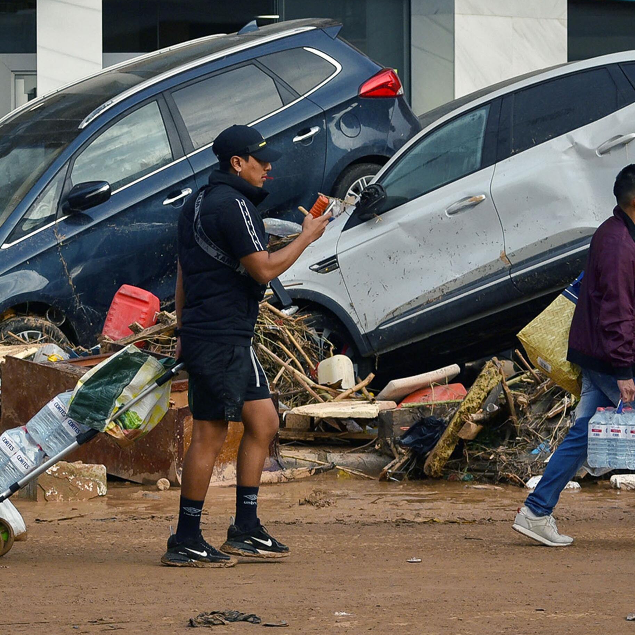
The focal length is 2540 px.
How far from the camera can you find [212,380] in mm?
10258

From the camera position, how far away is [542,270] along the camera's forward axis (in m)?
16.5

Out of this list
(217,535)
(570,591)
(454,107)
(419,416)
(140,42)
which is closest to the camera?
(570,591)

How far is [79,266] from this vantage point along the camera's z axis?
59.0ft

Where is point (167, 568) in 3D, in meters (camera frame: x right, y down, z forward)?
(-0.62, 1.03, 10.41)

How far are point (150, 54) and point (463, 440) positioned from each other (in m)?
6.79

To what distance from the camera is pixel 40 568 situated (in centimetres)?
1042

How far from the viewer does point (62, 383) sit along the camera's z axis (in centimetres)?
1539

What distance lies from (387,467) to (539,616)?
7.37 meters

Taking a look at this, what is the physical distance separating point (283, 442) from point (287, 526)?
4.68 m

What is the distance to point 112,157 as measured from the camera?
1865 cm

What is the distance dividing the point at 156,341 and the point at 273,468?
81.0 inches

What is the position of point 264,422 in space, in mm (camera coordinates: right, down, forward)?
(-224, 443, 10743)

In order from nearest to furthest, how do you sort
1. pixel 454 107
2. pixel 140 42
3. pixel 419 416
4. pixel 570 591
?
pixel 570 591 → pixel 419 416 → pixel 454 107 → pixel 140 42

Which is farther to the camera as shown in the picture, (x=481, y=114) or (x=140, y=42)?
(x=140, y=42)

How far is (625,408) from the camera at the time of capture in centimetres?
1139

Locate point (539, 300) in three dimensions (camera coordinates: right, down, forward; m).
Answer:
(1.47, -0.12, 16.81)

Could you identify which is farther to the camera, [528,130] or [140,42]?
[140,42]

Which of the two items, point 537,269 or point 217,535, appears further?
point 537,269

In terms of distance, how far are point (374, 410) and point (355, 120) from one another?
438 centimetres

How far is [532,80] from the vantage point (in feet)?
56.3

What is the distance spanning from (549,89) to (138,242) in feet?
11.3

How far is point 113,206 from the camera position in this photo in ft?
60.2
